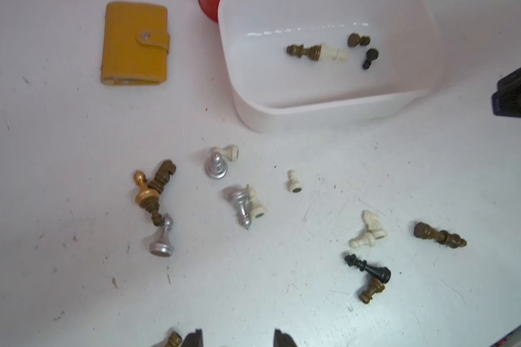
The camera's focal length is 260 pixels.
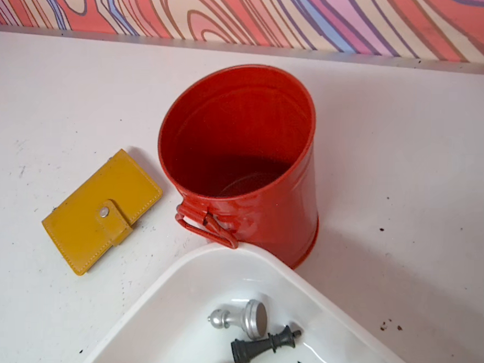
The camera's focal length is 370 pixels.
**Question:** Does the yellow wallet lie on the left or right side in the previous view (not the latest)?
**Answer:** Left

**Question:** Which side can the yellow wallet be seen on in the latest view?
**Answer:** Left

